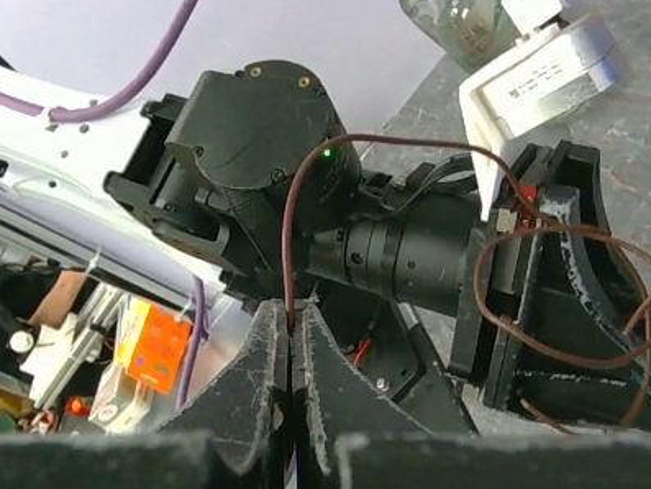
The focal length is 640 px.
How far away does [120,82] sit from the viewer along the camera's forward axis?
72.1 cm

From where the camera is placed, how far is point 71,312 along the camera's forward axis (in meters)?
1.431

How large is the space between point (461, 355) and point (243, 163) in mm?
120

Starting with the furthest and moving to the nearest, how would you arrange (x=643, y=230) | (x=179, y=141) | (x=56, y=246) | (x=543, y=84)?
(x=56, y=246) > (x=643, y=230) > (x=179, y=141) > (x=543, y=84)

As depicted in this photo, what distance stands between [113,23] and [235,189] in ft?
1.779

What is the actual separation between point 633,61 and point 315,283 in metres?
0.293

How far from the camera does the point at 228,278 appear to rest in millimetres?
486

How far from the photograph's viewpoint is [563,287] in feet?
0.792

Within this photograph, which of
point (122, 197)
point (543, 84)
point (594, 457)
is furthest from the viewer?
point (122, 197)

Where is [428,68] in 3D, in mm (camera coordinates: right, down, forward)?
(118, -203, 739)

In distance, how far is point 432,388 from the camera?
0.486 m

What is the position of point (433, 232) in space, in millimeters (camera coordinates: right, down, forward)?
(46, -5, 276)

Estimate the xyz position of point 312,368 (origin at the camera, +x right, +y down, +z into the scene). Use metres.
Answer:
(-0.002, 0.019, 0.099)

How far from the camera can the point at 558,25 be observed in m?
0.221

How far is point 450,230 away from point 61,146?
226 mm

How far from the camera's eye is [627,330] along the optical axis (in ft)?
0.827

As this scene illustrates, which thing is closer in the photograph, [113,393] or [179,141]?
[179,141]

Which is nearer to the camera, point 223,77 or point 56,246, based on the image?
point 223,77

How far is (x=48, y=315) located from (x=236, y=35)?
94.9cm

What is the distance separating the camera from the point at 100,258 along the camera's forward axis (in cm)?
75.7

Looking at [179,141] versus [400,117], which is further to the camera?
[400,117]

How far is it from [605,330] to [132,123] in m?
0.253

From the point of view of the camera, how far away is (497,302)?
0.254m
